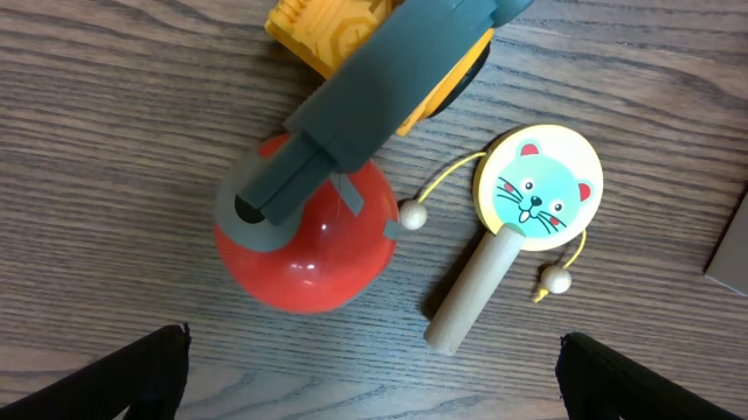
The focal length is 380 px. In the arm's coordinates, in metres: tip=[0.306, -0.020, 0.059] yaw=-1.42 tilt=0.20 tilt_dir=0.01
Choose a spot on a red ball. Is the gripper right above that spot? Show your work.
Red ball: pixel (305, 278)
Where the gripper would land: (370, 249)
Error right in the picture ~ -0.018 m
Error up in the picture ~ 0.013 m (measured in the arm's xy plane; from this camera angle, the point appears below the landing spot)
Picture right, in the arm's axes = (cos(yaw), sin(yaw)) = (cos(-1.42), sin(-1.42)) = (0.150, -0.989)
Picture up, in the arm's axes = (-sin(yaw), cos(yaw)) = (0.989, 0.150)
Move = error right * picture right + error up * picture up = -0.018 * (0.150, -0.989) + 0.013 * (0.989, 0.150) = (0.010, 0.020) m
Target = tip + move = (0.306, -0.020) + (0.010, 0.020) = (0.316, 0.000) m
Distance to move = sqrt(0.010**2 + 0.020**2) = 0.022 m
Lined up (within 0.02 m)? 0.022 >= 0.02, so no
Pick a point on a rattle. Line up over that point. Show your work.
Rattle: pixel (539, 174)
Where the gripper would land: (370, 249)
Error right in the picture ~ 0.064 m
Error up in the picture ~ 0.035 m
Picture right, in the arm's axes = (cos(yaw), sin(yaw)) = (cos(-1.42), sin(-1.42)) = (0.150, -0.989)
Picture up, in the arm's axes = (-sin(yaw), cos(yaw)) = (0.989, 0.150)
Move = error right * picture right + error up * picture up = 0.064 * (0.150, -0.989) + 0.035 * (0.989, 0.150) = (0.044, -0.058) m
Target = tip + move = (0.306, -0.020) + (0.044, -0.058) = (0.350, -0.078) m
Distance to move = sqrt(0.044**2 + (-0.058)**2) = 0.073 m
Lined up already (within 0.02 m)? 0.073 >= 0.02, so no
